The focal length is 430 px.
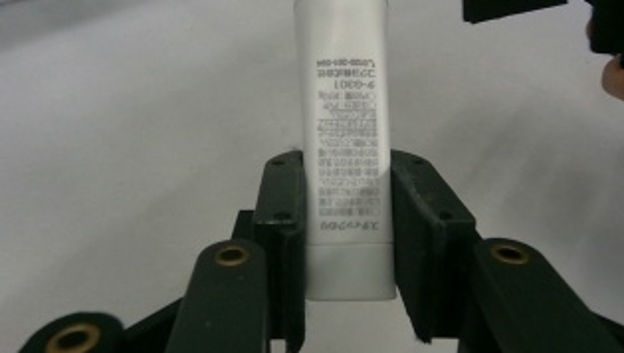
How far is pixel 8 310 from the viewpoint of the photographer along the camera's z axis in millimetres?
128

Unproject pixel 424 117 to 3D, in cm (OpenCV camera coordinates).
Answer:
(6.2, -3.3, 23.7)

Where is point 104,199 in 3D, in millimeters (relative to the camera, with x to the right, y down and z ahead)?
(-76, 8, 156)

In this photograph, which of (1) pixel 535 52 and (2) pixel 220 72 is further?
(1) pixel 535 52

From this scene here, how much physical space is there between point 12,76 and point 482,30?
0.297m

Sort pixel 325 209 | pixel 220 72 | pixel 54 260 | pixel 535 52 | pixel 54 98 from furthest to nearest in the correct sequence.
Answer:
pixel 535 52
pixel 220 72
pixel 54 98
pixel 54 260
pixel 325 209

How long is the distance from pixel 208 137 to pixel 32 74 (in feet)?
0.256

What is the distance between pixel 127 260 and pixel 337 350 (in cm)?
7.8

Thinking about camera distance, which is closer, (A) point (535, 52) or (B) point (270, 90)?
(B) point (270, 90)

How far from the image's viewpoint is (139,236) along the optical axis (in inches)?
6.00

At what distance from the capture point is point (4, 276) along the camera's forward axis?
133mm

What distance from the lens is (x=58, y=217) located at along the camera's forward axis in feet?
0.484

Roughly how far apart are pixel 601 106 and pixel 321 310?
0.270 metres

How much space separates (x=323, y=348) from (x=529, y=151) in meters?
0.173

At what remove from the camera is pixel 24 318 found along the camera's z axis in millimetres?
128

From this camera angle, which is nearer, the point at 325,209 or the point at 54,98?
the point at 325,209

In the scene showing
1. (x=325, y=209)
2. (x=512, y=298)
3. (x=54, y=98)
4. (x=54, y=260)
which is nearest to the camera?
(x=512, y=298)

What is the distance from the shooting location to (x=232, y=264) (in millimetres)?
63

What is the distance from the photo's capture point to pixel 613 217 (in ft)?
0.779

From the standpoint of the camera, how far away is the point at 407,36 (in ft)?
0.920

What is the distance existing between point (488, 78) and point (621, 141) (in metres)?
0.099

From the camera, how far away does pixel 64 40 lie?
193 mm

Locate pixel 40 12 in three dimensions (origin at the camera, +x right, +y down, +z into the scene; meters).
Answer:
(-0.129, -0.078, 0.198)
